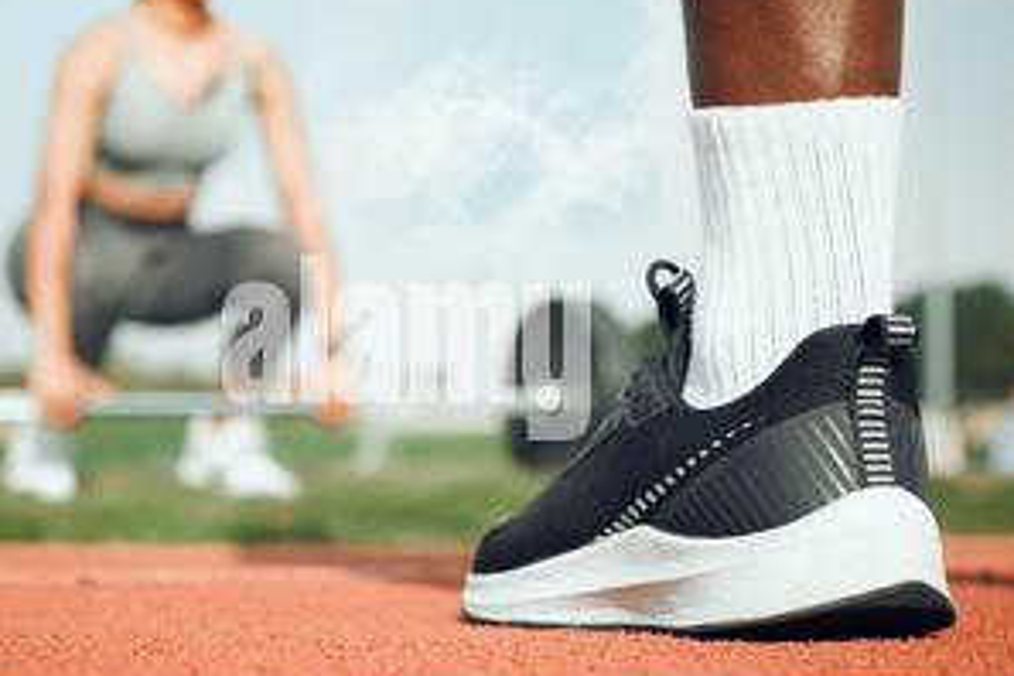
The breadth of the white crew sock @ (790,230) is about 0.10 m.
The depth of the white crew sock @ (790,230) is 1.36 m.
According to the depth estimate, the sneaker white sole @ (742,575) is 1.32 m from the camera.
